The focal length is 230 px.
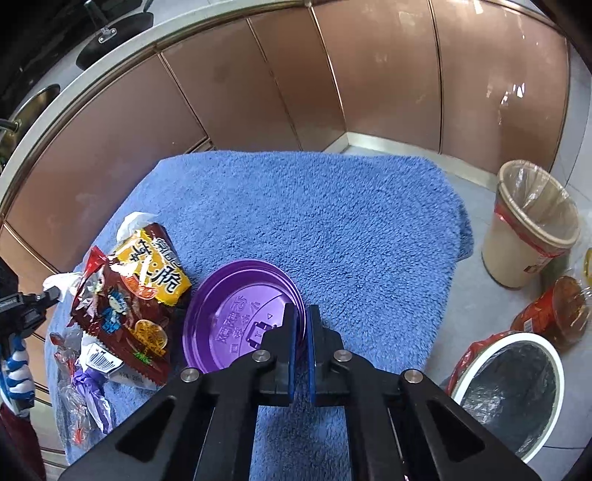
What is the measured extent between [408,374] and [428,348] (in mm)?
57

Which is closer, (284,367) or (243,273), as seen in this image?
(284,367)

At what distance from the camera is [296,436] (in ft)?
0.312

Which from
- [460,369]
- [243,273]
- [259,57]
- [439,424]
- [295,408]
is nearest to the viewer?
[439,424]

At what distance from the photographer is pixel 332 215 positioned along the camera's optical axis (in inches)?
6.82

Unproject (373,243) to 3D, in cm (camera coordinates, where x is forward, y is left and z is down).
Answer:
(14.8, -4.9, -0.6)

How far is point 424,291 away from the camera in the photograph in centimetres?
12.0

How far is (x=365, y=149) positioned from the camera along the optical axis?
97.0 cm

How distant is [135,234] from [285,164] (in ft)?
0.542

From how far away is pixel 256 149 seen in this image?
2.235 feet

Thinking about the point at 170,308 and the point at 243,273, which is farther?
the point at 243,273

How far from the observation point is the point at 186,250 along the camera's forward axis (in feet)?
0.688

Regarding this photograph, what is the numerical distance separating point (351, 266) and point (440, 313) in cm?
6.6

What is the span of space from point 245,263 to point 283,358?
0.269ft

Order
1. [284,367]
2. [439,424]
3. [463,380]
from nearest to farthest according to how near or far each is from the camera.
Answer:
[439,424] → [284,367] → [463,380]

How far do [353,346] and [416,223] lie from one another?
0.309ft

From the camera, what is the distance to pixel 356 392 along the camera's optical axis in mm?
59

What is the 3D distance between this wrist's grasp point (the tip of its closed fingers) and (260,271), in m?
0.040

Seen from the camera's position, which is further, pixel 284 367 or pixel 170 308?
pixel 170 308

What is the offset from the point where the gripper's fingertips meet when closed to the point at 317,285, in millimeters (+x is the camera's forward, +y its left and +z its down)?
(16, -10, -15)

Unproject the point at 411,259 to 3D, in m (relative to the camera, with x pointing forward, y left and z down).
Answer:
(0.133, -0.070, 0.005)

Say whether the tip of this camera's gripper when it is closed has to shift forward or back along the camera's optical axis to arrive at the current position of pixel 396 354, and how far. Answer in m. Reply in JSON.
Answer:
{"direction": "back", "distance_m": 0.023}

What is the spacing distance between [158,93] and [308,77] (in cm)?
54.1

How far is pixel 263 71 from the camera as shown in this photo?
544mm

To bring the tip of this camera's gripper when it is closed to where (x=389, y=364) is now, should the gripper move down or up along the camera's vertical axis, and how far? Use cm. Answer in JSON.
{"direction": "down", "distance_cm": 2.4}

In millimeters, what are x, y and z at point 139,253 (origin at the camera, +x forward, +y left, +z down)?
(126, 109, 1)

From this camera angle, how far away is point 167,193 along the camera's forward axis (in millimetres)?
309
